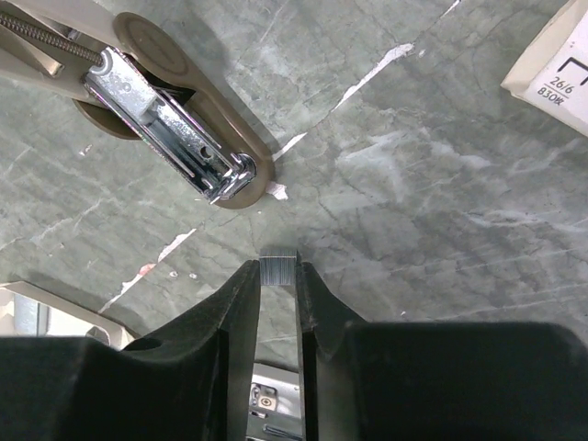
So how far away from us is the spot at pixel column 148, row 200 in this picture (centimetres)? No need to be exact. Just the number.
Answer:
15
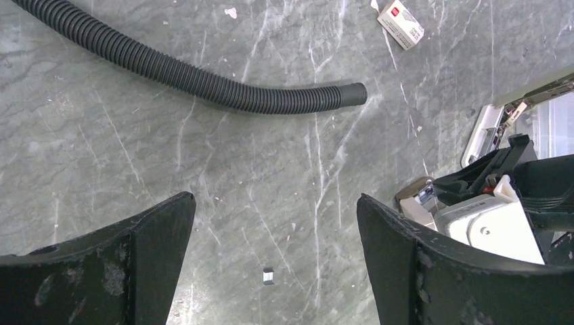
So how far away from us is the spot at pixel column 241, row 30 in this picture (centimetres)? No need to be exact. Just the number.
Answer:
29
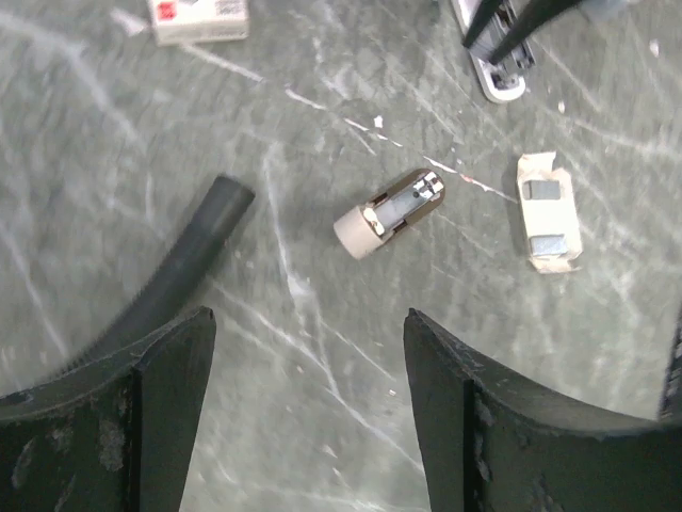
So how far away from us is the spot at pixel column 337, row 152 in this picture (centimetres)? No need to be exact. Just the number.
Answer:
29
